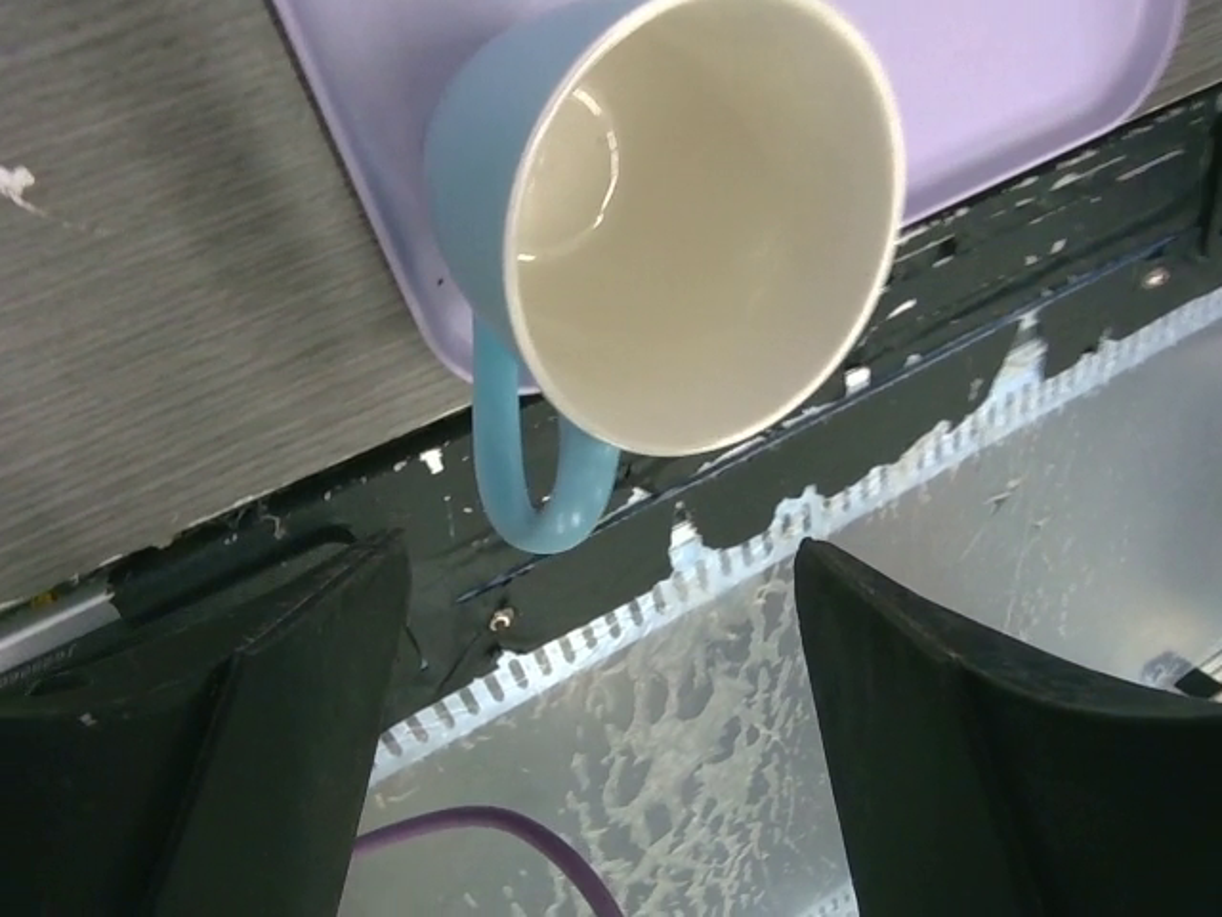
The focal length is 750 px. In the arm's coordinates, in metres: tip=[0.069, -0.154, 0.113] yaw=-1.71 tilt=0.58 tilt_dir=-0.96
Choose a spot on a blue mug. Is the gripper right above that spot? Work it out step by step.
Blue mug: at (663, 180)
Where the gripper would land: (582, 523)
Gap right in the picture ~ 0.048 m
Gap up in the picture ~ 0.058 m
Picture right, in the arm's axes = (cos(yaw), sin(yaw)) = (cos(-1.71), sin(-1.71)) = (-0.139, -0.990)
Picture up, in the arm's axes = (-sin(yaw), cos(yaw)) = (0.990, -0.139)
Move = gap right * picture right + gap up * picture up = 0.048 * (-0.139, -0.990) + 0.058 * (0.990, -0.139) = (0.051, -0.056) m
Target = tip + move = (0.069, -0.154) + (0.051, -0.056) = (0.120, -0.210) m
Distance to move = sqrt(0.051**2 + (-0.056)**2) = 0.076 m
Lined up (within 0.02 m)? 0.076 >= 0.02, so no
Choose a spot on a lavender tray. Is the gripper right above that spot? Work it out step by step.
Lavender tray: at (1003, 85)
Where the gripper would land: (582, 523)
Gap right in the picture ~ 0.210 m
Gap up in the picture ~ 0.080 m
Picture right, in the arm's axes = (cos(yaw), sin(yaw)) = (cos(-1.71), sin(-1.71)) = (-0.139, -0.990)
Picture up, in the arm's axes = (-sin(yaw), cos(yaw)) = (0.990, -0.139)
Move = gap right * picture right + gap up * picture up = 0.210 * (-0.139, -0.990) + 0.080 * (0.990, -0.139) = (0.050, -0.219) m
Target = tip + move = (0.069, -0.154) + (0.050, -0.219) = (0.119, -0.373) m
Distance to move = sqrt(0.050**2 + (-0.219)**2) = 0.225 m
Lined up (within 0.02 m)? 0.225 >= 0.02, so no
